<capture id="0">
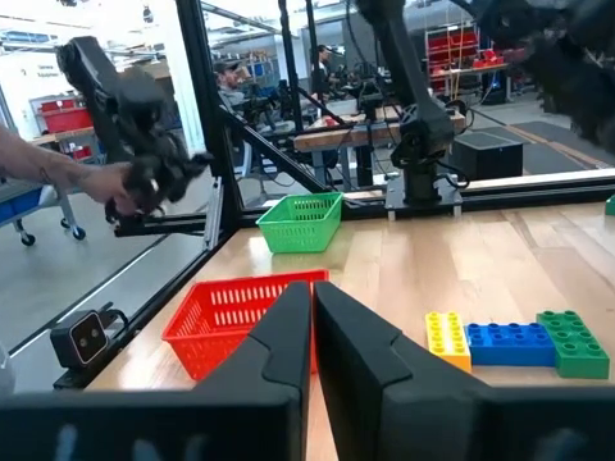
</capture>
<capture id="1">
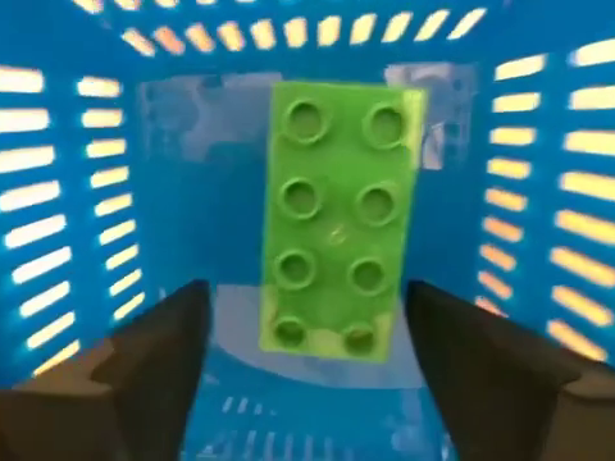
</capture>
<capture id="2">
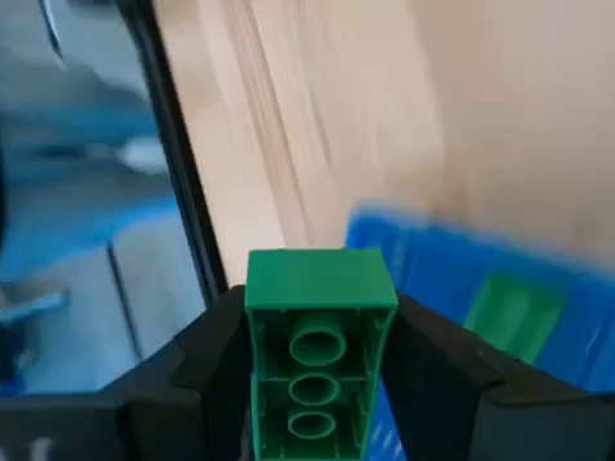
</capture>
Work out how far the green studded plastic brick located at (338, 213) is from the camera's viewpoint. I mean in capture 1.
about 94 mm
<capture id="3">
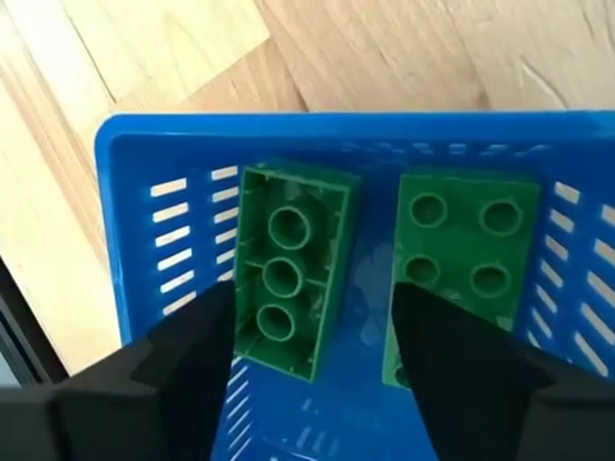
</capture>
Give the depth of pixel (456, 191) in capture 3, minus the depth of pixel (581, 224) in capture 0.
-506 mm
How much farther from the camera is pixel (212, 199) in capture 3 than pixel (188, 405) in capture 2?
79 mm
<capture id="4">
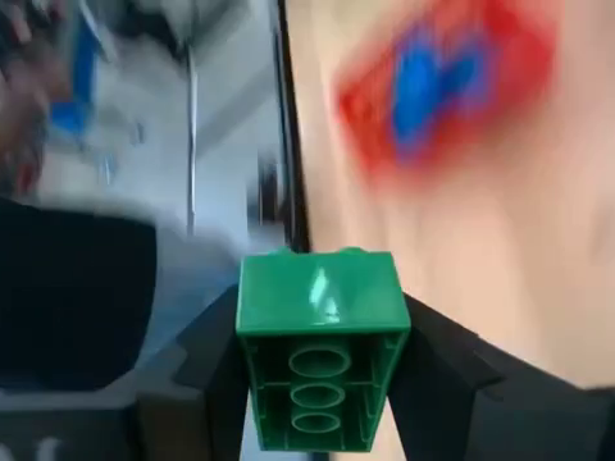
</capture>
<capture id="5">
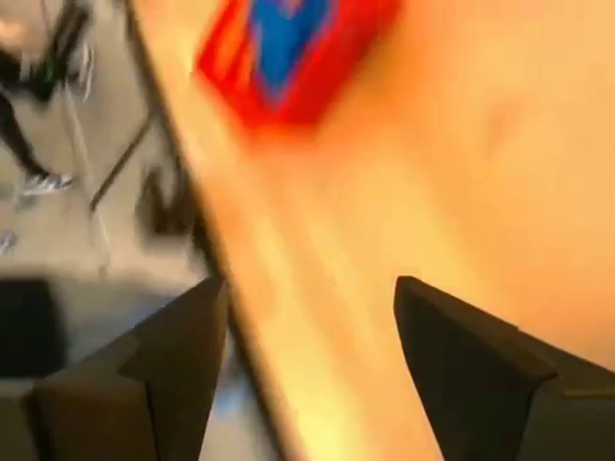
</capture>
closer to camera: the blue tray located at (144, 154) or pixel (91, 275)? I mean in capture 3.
the blue tray located at (144, 154)
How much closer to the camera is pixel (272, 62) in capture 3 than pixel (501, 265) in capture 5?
95 mm
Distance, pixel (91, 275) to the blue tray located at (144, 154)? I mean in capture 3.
about 119 mm
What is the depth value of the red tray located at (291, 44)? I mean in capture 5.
about 293 mm
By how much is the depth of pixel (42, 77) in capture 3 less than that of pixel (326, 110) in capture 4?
308 mm
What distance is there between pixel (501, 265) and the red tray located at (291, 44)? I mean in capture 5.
about 201 mm
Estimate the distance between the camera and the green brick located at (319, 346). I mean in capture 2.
about 95 mm
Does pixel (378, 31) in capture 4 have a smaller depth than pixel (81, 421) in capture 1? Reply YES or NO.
NO
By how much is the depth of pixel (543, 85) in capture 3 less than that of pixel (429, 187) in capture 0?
619 mm
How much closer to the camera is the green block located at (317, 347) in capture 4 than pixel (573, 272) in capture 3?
22 mm
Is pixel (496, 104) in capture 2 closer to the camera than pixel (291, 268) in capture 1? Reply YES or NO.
NO
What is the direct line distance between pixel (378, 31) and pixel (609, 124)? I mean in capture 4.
about 250 mm
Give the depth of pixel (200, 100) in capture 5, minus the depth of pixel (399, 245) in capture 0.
-210 mm
